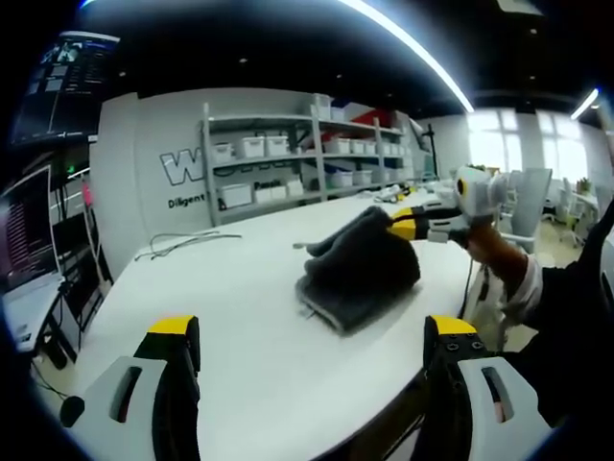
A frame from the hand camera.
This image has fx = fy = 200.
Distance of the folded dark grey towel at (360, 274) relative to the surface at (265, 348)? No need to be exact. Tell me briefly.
Around 192mm, point to point.

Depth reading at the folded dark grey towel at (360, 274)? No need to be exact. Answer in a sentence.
The folded dark grey towel at (360, 274) sits about 331mm away.

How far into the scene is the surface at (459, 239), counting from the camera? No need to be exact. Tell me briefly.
Maybe 239mm.

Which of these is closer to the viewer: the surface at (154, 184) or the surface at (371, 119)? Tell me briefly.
The surface at (154, 184), it seems.

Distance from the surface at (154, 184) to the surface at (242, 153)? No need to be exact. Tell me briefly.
Roughly 1281mm in a straight line.

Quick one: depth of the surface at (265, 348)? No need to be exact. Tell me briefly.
Around 247mm.

